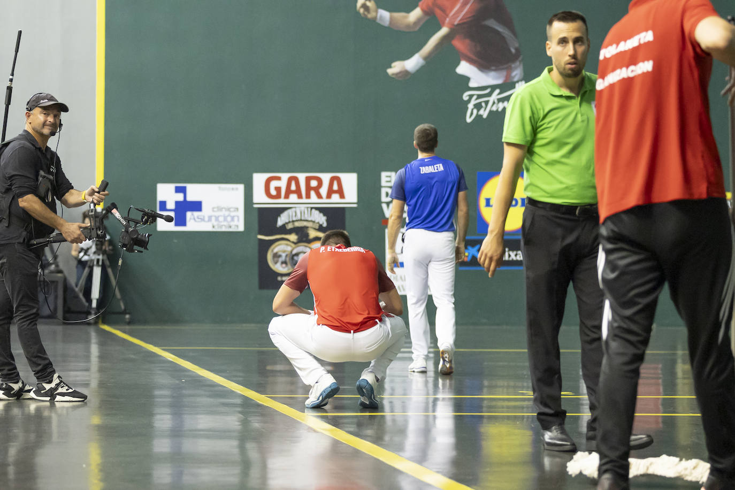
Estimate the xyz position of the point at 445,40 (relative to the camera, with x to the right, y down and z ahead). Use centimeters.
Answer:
(101, -265, 2245)

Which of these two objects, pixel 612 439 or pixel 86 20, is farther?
pixel 86 20

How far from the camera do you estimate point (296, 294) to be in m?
10.1

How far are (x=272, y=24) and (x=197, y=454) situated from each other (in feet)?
50.4

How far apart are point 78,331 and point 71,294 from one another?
259 centimetres

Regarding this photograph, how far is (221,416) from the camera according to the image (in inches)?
372

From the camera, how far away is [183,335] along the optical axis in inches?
760

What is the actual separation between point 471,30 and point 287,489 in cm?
1656

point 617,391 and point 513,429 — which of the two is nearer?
point 617,391

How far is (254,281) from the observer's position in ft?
73.6

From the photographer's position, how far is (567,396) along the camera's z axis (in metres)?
11.2

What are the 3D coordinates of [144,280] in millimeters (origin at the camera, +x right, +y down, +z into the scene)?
(-2866, 457, 22266)

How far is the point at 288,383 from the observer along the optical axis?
12.1 metres

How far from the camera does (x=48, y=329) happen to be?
64.6 feet

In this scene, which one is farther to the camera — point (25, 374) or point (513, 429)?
point (25, 374)

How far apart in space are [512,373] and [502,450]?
18.7ft

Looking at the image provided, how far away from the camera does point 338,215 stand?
73.8 ft

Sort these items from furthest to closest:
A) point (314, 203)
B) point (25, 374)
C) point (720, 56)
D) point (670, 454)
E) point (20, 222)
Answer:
point (314, 203)
point (25, 374)
point (20, 222)
point (670, 454)
point (720, 56)

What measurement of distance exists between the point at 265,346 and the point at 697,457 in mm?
9926

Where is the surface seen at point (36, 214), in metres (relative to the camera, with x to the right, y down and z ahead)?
(-1.95, -0.18, 10.21)

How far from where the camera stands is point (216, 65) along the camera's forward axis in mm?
22422

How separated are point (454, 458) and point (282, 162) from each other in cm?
1524

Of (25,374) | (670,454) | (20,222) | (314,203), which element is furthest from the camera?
(314,203)
